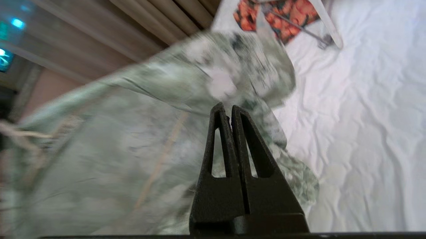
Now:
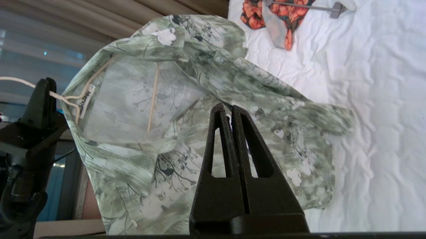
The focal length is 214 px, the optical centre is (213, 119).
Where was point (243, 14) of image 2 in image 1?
[237, 11]
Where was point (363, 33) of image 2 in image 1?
[342, 72]
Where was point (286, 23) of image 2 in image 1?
[277, 36]
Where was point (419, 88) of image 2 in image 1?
[373, 138]
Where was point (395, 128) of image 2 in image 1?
[345, 167]
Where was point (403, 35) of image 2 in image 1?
[373, 86]
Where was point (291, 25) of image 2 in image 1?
[282, 39]
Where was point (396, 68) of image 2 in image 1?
[360, 114]
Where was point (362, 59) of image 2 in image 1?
[335, 96]
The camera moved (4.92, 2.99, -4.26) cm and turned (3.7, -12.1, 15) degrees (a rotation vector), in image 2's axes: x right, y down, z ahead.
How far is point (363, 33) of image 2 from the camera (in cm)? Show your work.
Same point in image 1: (342, 72)
Lens distortion: small
Corrected for the turn = (342, 72) rotated by (-3.7, 12.1, -15) degrees = (391, 37)
Disparity in x = 391 - 363 = 28 px
Pixels from centre = 391 - 213 = 178 px
Depth = (focal length * move right - pixels from centre * move ahead) / disparity = (214 * 4.92 - 178 * (-4.26)) / 28 = (1052.88 - (-758.28)) / 28 = 1811.16 / 28 = 64.7 cm
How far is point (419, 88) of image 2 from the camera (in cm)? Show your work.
Same point in image 1: (373, 138)
Lens distortion: small
Corrected for the turn = (373, 138) rotated by (-3.7, 12.1, -15) degrees = (459, 99)
Disparity in x = 459 - 419 = 40 px
Pixels from centre = 459 - 213 = 246 px
Depth = (focal length * move right - pixels from centre * move ahead) / disparity = (214 * 4.92 - 246 * (-4.26)) / 40 = (1052.88 - (-1047.96)) / 40 = 2100.84 / 40 = 52.5 cm
